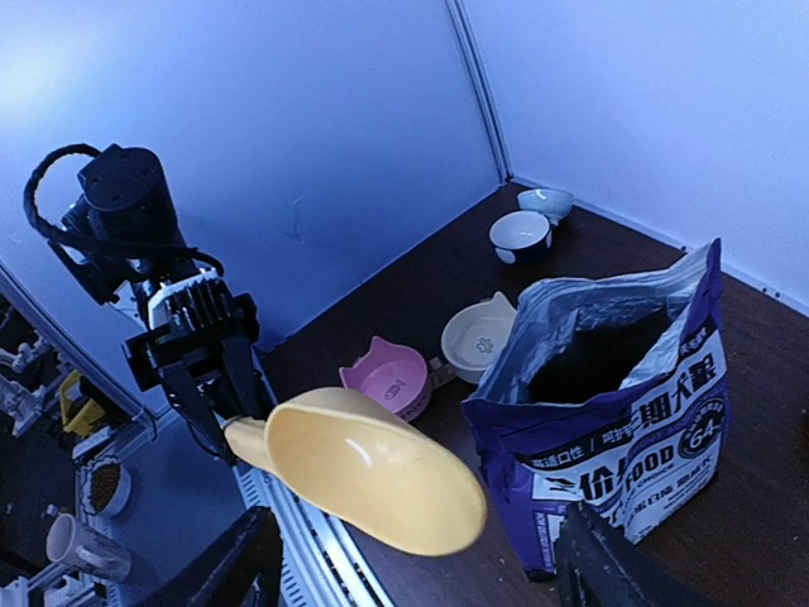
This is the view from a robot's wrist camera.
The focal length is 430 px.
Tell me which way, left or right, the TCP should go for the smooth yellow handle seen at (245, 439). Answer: left
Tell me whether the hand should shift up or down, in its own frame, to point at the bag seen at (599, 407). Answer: down
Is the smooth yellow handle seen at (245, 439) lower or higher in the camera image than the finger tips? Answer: higher
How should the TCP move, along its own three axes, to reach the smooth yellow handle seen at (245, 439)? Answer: 9.8 cm to the left, 7.9 cm down and 11.5 cm forward
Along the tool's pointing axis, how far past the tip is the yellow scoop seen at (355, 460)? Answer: 5.1 cm
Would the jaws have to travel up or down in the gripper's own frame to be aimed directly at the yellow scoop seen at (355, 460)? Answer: down
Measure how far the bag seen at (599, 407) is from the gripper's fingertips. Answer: 18.2 cm
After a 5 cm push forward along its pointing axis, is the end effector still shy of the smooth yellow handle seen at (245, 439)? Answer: yes
